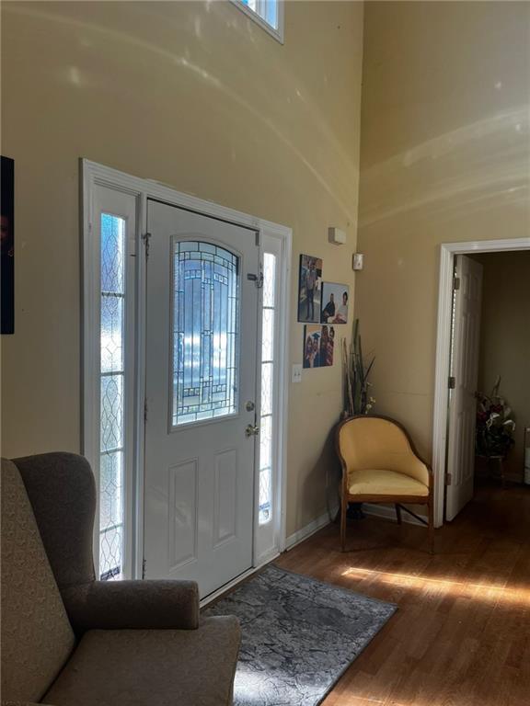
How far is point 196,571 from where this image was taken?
2.74 m

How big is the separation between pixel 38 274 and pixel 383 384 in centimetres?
293

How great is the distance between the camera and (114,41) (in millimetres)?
2131

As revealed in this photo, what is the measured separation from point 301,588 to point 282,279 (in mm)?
1864

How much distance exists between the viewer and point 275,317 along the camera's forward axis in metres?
3.28

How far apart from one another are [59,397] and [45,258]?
529 mm

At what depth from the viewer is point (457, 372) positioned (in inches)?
159

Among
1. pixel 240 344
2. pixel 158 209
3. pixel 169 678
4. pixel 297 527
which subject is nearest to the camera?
pixel 169 678

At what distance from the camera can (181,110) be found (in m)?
2.49

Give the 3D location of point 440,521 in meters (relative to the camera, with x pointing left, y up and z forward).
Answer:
(-1.34, -1.29, 3.94)

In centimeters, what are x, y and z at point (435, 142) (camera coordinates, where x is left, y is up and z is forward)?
(-127, 157, 384)

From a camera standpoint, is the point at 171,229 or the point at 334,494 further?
the point at 334,494

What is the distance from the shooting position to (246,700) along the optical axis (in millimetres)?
2076

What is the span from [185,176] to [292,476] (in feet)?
6.78

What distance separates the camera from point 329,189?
12.4 ft

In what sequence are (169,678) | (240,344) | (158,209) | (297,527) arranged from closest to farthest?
(169,678) < (158,209) < (240,344) < (297,527)

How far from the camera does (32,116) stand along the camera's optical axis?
6.06 ft

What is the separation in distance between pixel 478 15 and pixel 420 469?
3252mm

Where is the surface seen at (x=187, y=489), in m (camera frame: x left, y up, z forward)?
(0.40, -0.71, 2.67)

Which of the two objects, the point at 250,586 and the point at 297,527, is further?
the point at 297,527

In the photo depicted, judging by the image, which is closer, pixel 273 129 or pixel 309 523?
pixel 273 129

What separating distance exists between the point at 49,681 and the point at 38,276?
1317mm

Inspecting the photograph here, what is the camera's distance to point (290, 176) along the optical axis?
3.33m
